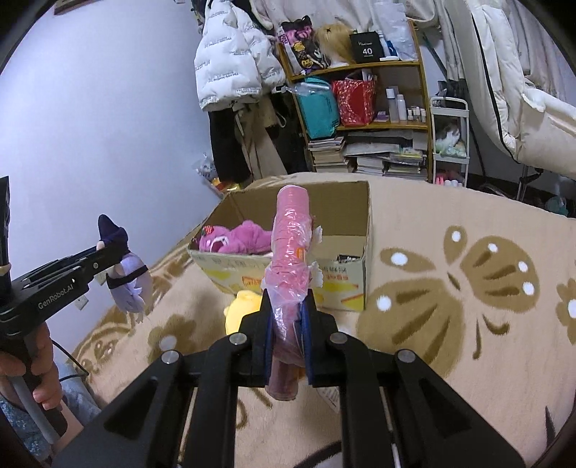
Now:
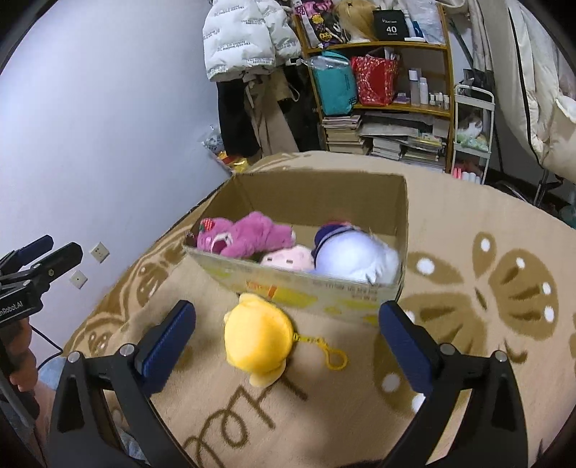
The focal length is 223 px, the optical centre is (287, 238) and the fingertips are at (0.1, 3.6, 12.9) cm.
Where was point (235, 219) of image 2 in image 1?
[231, 227]
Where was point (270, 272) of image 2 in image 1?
[261, 261]
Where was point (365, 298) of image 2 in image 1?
[338, 278]
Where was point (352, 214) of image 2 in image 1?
[329, 218]
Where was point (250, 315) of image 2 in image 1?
[246, 305]
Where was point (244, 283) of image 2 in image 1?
[240, 281]
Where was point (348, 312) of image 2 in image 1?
[329, 296]
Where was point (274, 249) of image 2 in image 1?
[262, 251]
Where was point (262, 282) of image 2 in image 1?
[254, 274]
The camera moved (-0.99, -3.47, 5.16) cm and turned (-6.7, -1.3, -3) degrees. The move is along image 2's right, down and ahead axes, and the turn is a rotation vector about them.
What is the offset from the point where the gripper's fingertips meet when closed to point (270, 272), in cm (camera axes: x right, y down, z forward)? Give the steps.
Match in image 1: (261, 261)
Lens distortion: small
Corrected for the turn = (261, 261) rotated by (6.7, 1.3, 3) degrees = (266, 234)
Shift in y = 234 - 272 = -38 px
Pixels from centre = 234 - 238 = -4 px
Depth = (focal length * move down - pixels from centre * move ahead) / shift = (223 * (-3.47) - (-4) * 5.16) / (-38) = (-773.81 - (-20.64)) / (-38) = -753.17 / (-38) = 19.8 cm
Right of the camera = (x - centre x) * depth / focal length = (270 - 287) * 19.8 / 223 = -1.5 cm
Down from the camera = (y - centre y) * depth / focal length = (272 - 238) * 19.8 / 223 = 3.0 cm
Offset = (right, down, depth) - fingertips = (-1.5, 3.0, 19.8) - (0.1, 3.6, 12.9) = (-1.6, -0.6, 6.9) cm
Between the fingers? no
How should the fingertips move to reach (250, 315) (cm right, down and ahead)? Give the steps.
Match in image 1: (246, 305)
Lens distortion: small
Corrected for the turn = (246, 305) rotated by (6.7, 1.3, 3) degrees = (250, 275)
Shift in y = 275 - 315 = -40 px
Pixels from centre = 275 - 238 = 37 px
Depth = (focal length * move down - pixels from centre * move ahead) / shift = (223 * (-3.47) - 37 * 5.16) / (-40) = (-773.81 - 190.92) / (-40) = -964.73 / (-40) = 24.1 cm
Right of the camera ~ -4.3 cm
Down from the camera ~ 8.7 cm
Offset = (right, down, depth) - fingertips = (-4.3, 8.7, 24.1) - (0.1, 3.6, 12.9) = (-4.4, 5.1, 11.2) cm
Between the fingers? no
